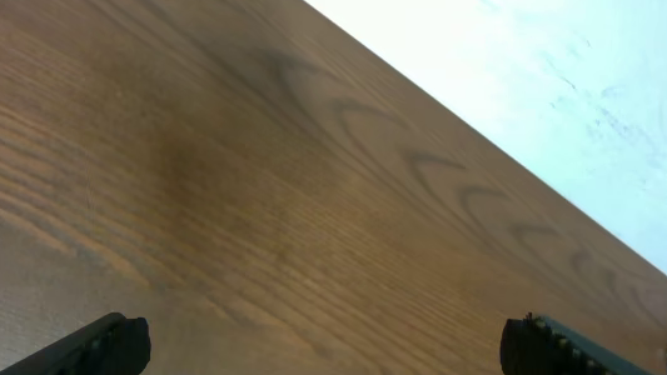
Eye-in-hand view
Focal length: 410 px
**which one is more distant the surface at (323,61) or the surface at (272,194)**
The surface at (323,61) is farther.

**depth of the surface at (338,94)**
0.468 m or so.

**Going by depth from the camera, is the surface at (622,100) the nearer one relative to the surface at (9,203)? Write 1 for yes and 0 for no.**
0

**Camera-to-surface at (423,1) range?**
0.429 m, roughly.

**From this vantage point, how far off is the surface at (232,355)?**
It's 0.346 m away.

